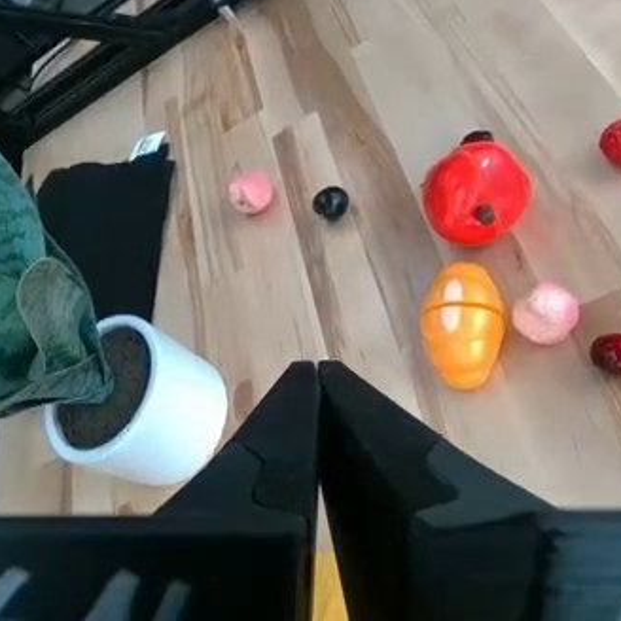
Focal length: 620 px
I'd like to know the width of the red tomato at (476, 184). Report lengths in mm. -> Probably around 58 millimetres.
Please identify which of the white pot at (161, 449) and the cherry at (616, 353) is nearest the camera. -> The cherry is closer.
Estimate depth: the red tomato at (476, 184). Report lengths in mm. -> 344 millimetres or so.
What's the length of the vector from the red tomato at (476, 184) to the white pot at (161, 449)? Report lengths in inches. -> About 9.5 inches, straight-line.
